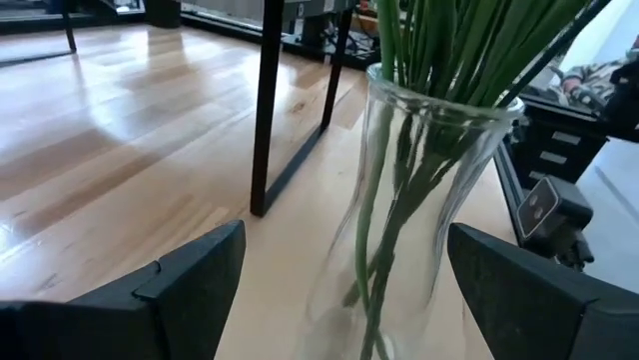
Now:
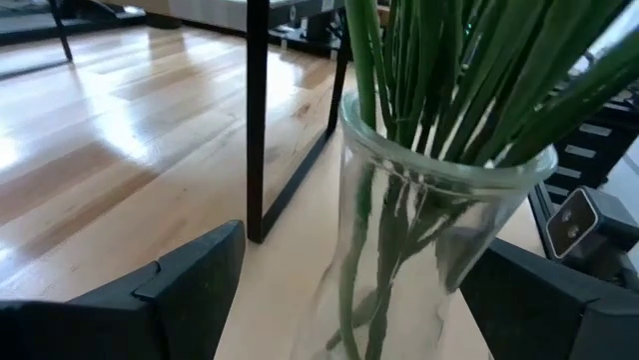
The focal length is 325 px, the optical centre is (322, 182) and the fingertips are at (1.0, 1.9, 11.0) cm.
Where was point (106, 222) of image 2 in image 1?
[110, 199]
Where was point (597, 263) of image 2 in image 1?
[557, 239]
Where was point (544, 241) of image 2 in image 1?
[515, 223]
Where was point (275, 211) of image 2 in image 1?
[274, 191]
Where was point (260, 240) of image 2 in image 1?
[261, 214]
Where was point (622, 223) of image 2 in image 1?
[578, 205]
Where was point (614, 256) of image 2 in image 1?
[570, 232]
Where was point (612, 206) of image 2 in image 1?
[570, 191]
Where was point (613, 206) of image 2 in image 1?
[571, 191]
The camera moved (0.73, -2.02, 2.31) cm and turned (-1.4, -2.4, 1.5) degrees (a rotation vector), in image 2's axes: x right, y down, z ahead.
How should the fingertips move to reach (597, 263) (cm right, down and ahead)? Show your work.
Same point in image 1: (557, 239)
Lens distortion: small
Without the rotation = (557, 239) rotated by (1.4, 2.4, -1.5) degrees = (579, 226)
Disparity in y = 226 - 263 = -37 px
Pixels from centre = 226 - 182 = 44 px
Depth = (focal length × move down - pixels from centre × move ahead) / disparity = (325 × (-2.02) - 44 × 2.31) / (-37) = (-656.5 - 101.64) / (-37) = -758.14 / (-37) = 20.5 cm
Right of the camera ≈ 17.7 cm
Down from the camera ≈ 5.2 cm
Offset = (right, down, depth) - fingertips = (17.7, 5.2, 20.5) - (1.0, 1.9, 11.0) = (16.7, 3.3, 9.5) cm
Between the fingers? no
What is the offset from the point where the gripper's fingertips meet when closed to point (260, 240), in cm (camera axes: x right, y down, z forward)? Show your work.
Same point in image 1: (261, 214)
Lens distortion: small
Without the rotation = (261, 214) rotated by (1.4, 2.4, -1.5) degrees = (276, 207)
Disparity in y = 207 - 240 = -33 px
Pixels from centre = 207 - 182 = 25 px
Depth = (focal length × move down - pixels from centre × move ahead) / disparity = (325 × (-2.02) - 25 × 2.31) / (-33) = (-656.5 - 57.75) / (-33) = -714.25 / (-33) = 21.6 cm
Right of the camera = (x - centre x) × depth / focal length = (260 - 322) × 21.6 / 325 = -4.1 cm
Down from the camera = (y - centre y) × depth / focal length = (240 - 182) × 21.6 / 325 = 3.9 cm
Offset = (right, down, depth) - fingertips = (-4.1, 3.9, 21.6) - (1.0, 1.9, 11.0) = (-5.1, 2.0, 10.6) cm
Between the fingers? no
